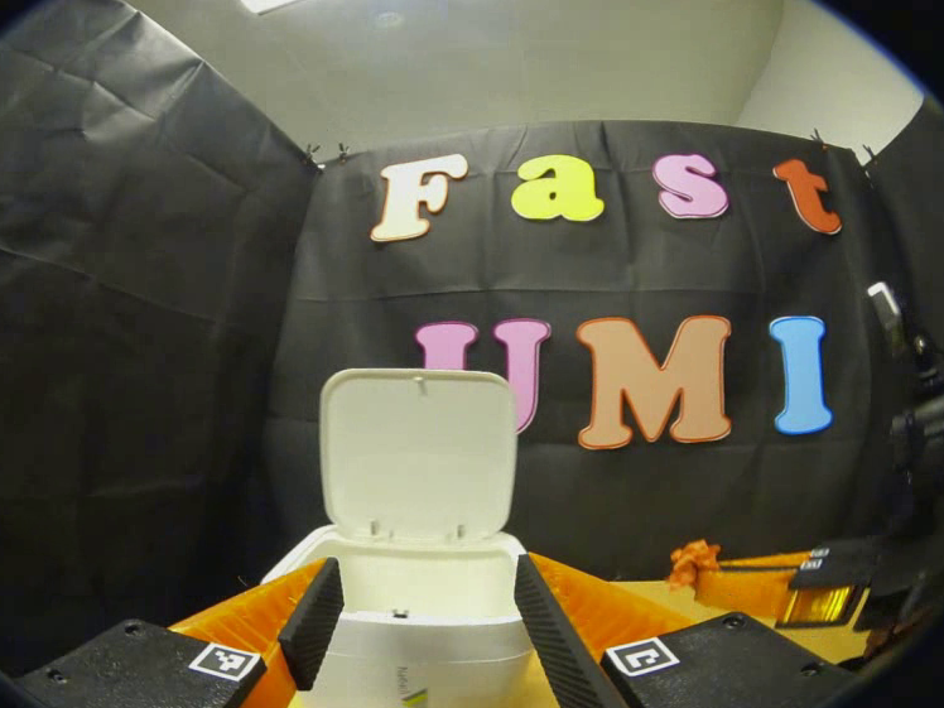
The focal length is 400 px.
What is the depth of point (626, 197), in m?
0.800
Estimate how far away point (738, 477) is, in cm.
64.3
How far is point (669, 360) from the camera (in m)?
0.731
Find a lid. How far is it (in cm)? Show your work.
Location: (419, 434)
Endpoints: (321, 453), (515, 457)
Apparent span = √((515 − 321)² + (457 − 453)²) = 194 px
Physical span ≈ 19.8 cm
Distance from the camera = focal length × physical span ÷ apparent span = 400 × 19.8 ÷ 194 = 40.8 cm
